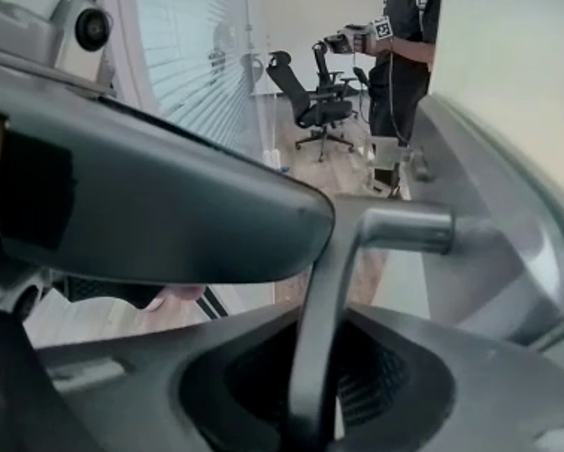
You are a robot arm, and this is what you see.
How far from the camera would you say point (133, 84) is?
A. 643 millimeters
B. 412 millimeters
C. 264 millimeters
C.
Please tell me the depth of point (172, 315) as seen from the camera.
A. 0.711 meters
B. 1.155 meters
B.
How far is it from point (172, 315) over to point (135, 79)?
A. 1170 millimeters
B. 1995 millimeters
A.
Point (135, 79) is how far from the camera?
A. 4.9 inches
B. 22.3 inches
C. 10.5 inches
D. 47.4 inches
C.
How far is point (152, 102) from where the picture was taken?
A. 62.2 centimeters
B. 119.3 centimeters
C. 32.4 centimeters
C.
